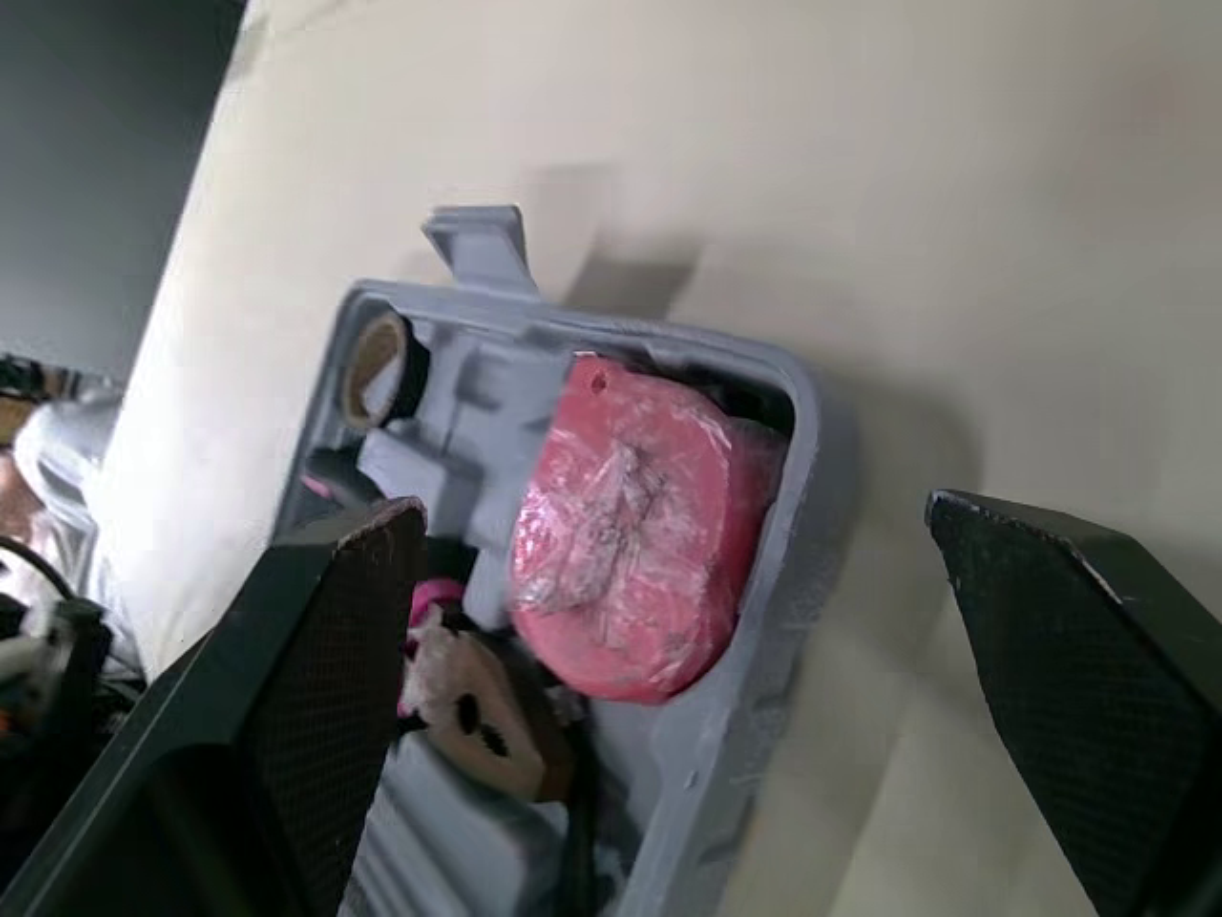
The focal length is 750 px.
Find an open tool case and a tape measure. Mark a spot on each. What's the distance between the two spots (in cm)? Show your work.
Open tool case: at (810, 478), depth: about 11.0 cm
Tape measure: at (632, 518), depth: about 13.2 cm
Gap in the image plane: about 2.7 cm
Depth gap = 13.2 - 11.0 = 2.2 cm
Distance = sqrt(gap in the image plane^2 + depth gap^2) = sqrt(2.7^2 + 2.2^2) = 3.5 cm
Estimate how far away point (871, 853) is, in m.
0.106
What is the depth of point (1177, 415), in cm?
9.4
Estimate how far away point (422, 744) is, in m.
0.171
